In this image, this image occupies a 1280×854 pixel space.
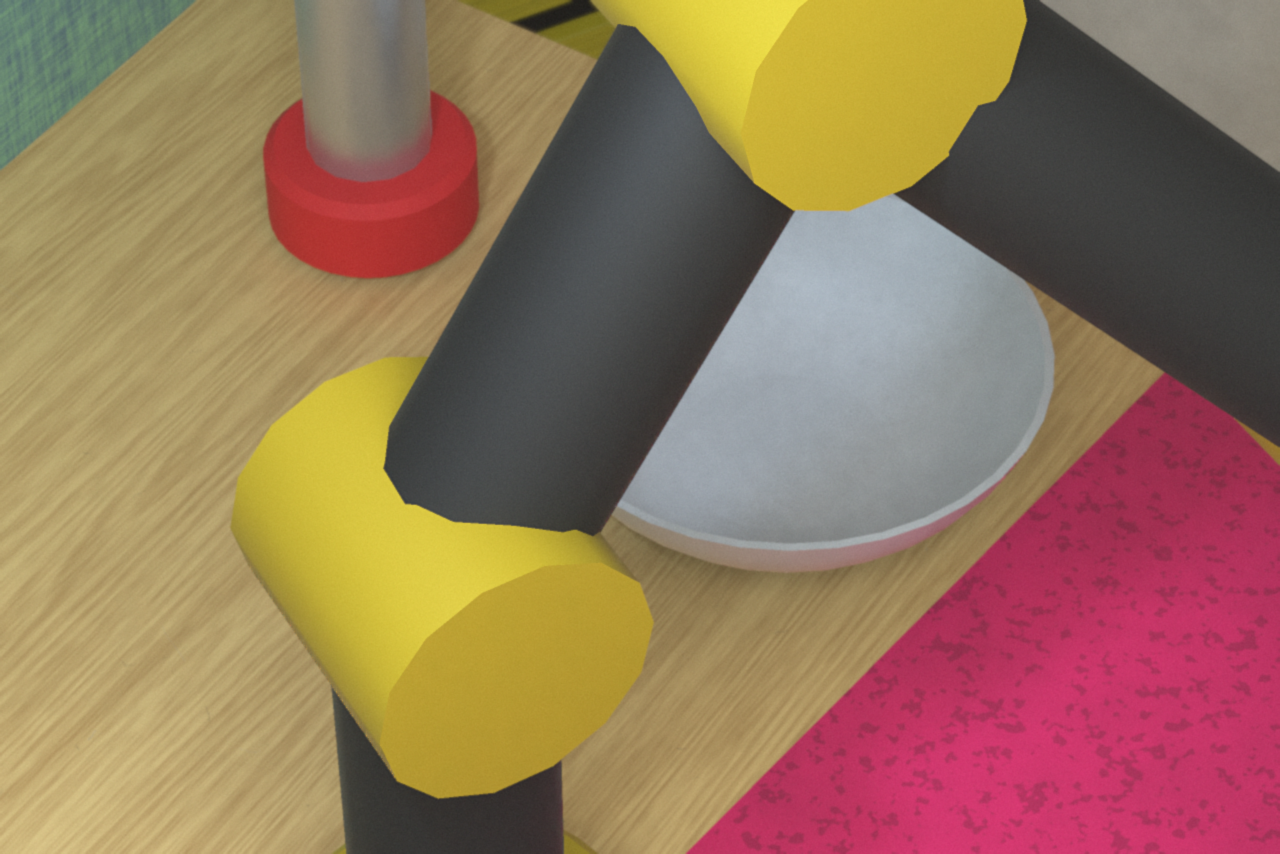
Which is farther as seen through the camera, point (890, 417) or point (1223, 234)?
point (890, 417)

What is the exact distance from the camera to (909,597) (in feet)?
4.198

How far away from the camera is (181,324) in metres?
1.371

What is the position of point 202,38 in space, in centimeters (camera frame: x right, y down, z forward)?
(-16.4, -14.6, 148.0)

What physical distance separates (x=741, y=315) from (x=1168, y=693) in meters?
0.210

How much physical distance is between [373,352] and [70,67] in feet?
0.577

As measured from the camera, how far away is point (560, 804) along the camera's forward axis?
1.093 m

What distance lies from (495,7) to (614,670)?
107.0cm

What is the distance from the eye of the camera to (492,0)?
2.046 metres

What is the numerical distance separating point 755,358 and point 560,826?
0.293 metres

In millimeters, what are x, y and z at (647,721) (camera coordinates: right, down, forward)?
(2, 93, 1243)

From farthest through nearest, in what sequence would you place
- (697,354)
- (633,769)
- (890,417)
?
(890,417)
(633,769)
(697,354)

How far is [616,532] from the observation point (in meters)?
1.300

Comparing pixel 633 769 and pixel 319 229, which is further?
pixel 319 229

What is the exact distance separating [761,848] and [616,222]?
12.30 inches

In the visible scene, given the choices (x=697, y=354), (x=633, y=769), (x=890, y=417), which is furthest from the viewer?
(x=890, y=417)

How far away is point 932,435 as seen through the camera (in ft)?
4.334

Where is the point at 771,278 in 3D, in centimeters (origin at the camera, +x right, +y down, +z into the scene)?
(4.5, -5.1, 135.7)

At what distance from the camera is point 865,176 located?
946mm

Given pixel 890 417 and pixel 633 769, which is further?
pixel 890 417

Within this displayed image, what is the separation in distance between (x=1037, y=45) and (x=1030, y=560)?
0.357m

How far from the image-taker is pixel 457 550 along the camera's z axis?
0.981 m

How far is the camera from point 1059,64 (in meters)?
0.964
